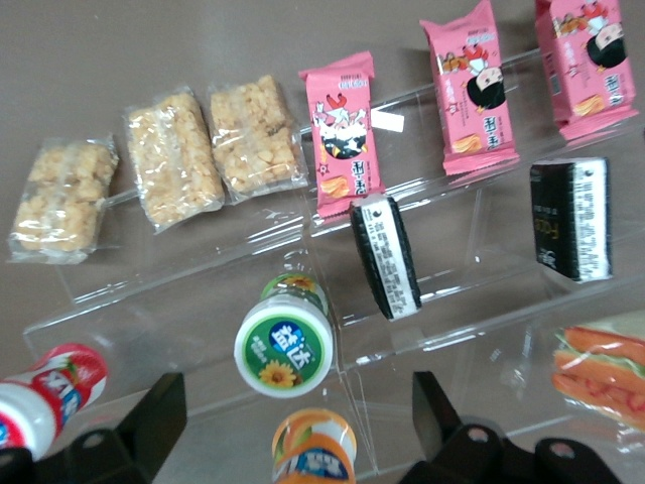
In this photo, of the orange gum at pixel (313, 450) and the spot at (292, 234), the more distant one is the spot at (292, 234).
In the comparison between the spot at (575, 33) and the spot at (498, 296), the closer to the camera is the spot at (575, 33).
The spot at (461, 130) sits 298 millimetres from the camera.
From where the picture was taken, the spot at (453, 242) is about 373 millimetres away.
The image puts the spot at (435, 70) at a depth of 299 millimetres.
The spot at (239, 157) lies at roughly 317 millimetres from the camera.
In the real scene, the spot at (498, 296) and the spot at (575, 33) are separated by 230 millimetres, point to point.
